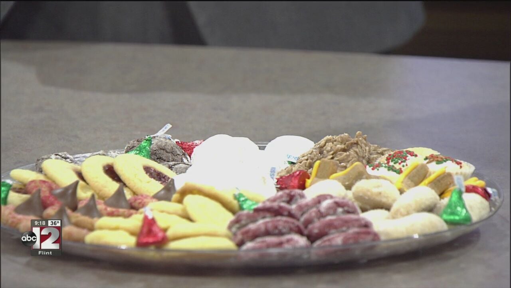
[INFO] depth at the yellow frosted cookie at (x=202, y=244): 66 cm.
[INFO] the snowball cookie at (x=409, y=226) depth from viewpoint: 69 cm.
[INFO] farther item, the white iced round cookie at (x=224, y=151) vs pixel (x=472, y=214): The white iced round cookie at (x=224, y=151).
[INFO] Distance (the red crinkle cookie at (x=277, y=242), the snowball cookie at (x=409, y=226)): 10 cm.
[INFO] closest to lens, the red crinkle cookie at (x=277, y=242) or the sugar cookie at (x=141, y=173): The red crinkle cookie.
